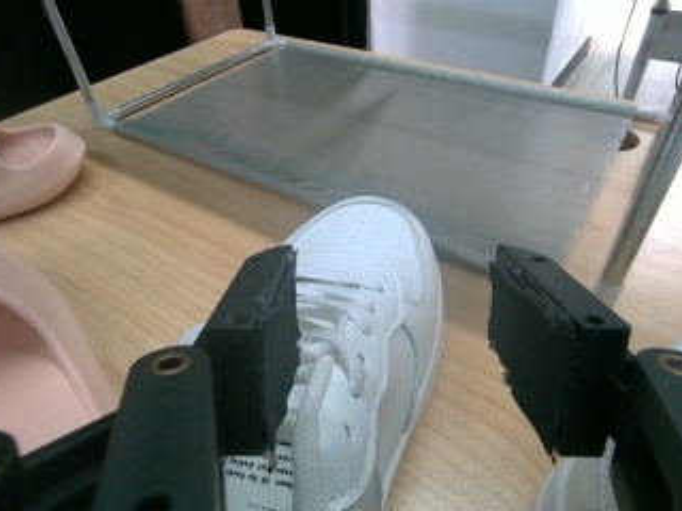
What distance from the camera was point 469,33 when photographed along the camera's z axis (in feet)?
5.47

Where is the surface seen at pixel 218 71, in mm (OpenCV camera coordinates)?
(-146, -220, 555)

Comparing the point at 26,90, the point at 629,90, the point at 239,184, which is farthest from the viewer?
the point at 629,90

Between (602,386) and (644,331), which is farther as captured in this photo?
(644,331)

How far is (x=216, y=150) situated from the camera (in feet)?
1.36

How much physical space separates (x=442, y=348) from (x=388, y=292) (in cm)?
7.8

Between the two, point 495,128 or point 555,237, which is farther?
point 495,128

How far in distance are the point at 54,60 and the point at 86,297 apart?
1.08m

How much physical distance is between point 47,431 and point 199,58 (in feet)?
1.65

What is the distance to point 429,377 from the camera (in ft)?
0.68

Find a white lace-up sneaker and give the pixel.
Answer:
(363, 320)

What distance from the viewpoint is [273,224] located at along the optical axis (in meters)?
0.34

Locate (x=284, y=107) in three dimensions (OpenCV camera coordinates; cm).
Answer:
(-5.7, -15.0, 46.9)

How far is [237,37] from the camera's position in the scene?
0.65 m

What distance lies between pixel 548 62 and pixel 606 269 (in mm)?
1640

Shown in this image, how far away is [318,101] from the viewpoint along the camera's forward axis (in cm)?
47.4

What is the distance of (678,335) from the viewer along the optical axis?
0.787 feet

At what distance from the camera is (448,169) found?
36.7cm
